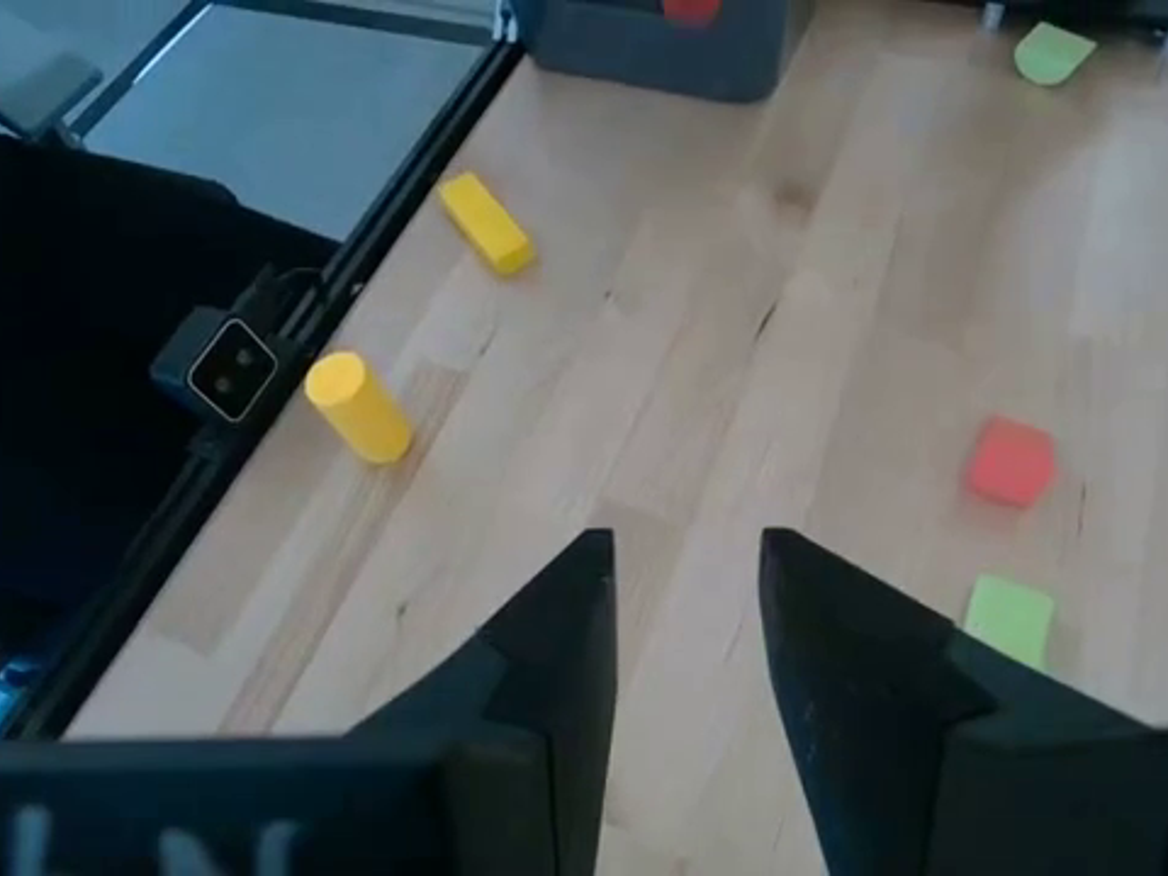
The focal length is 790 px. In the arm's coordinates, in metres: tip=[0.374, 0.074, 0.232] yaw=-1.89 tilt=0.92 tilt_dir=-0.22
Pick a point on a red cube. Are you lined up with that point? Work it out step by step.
Red cube: at (1011, 465)
Going straight down, the gripper lands at: (730, 800)
Offset right in the image ≈ 0.133 m
Offset up in the image ≈ 0.132 m
Image right, in the arm's axes = (cos(yaw), sin(yaw)) = (cos(-1.89), sin(-1.89)) = (-0.314, -0.949)
Image up, in the arm's axes = (-sin(yaw), cos(yaw)) = (0.949, -0.314)
Move = offset right × image right + offset up × image up = 0.133 × (-0.314, -0.949) + 0.132 × (0.949, -0.314) = (0.084, -0.168) m
Target = tip + move = (0.374, 0.074) + (0.084, -0.168) = (0.458, -0.094) m
Distance to move = √(0.084² + (-0.168)²) = 0.188 m
Lined up (within 0.02 m)? 0.188 ≥ 0.02, so no
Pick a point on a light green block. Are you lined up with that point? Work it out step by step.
Light green block: at (1011, 609)
Going straight down, the gripper lands at: (730, 800)
Offset right in the image ≈ 0.121 m
Offset up in the image ≈ 0.070 m
Image right, in the arm's axes = (cos(yaw), sin(yaw)) = (cos(-1.89), sin(-1.89)) = (-0.314, -0.949)
Image up, in the arm's axes = (-sin(yaw), cos(yaw)) = (0.949, -0.314)
Move = offset right × image right + offset up × image up = 0.121 × (-0.314, -0.949) + 0.070 × (0.949, -0.314) = (0.028, -0.137) m
Target = tip + move = (0.374, 0.074) + (0.028, -0.137) = (0.402, -0.063) m
Distance to move = √(0.028² + (-0.137)²) = 0.140 m
Lined up (within 0.02 m)? 0.140 ≥ 0.02, so no
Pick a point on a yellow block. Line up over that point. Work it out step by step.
Yellow block: at (475, 210)
Going straight down, the gripper lands at: (730, 800)
Offset right in the image ≈ -0.131 m
Offset up in the image ≈ 0.322 m
Image right, in the arm's axes = (cos(yaw), sin(yaw)) = (cos(-1.89), sin(-1.89)) = (-0.314, -0.949)
Image up, in the arm's axes = (-sin(yaw), cos(yaw)) = (0.949, -0.314)
Move = offset right × image right + offset up × image up = -0.131 × (-0.314, -0.949) + 0.322 × (0.949, -0.314) = (0.347, 0.023) m
Target = tip + move = (0.374, 0.074) + (0.347, 0.023) = (0.721, 0.097) m
Distance to move = √(0.347² + 0.023²) = 0.348 m
Lined up before moving (within 0.02 m)? 0.348 ≥ 0.02, so no
